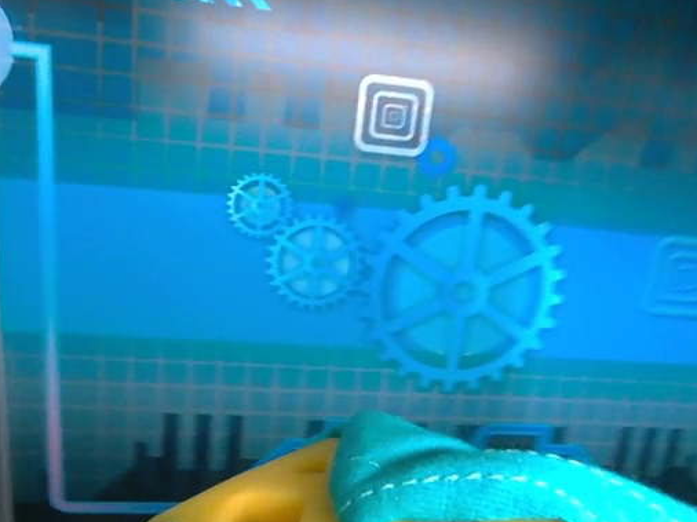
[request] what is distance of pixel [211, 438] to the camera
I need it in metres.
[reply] 0.725 m.
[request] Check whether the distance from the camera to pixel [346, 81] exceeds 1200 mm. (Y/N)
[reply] N.
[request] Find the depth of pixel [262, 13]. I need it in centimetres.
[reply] 60.9 cm.
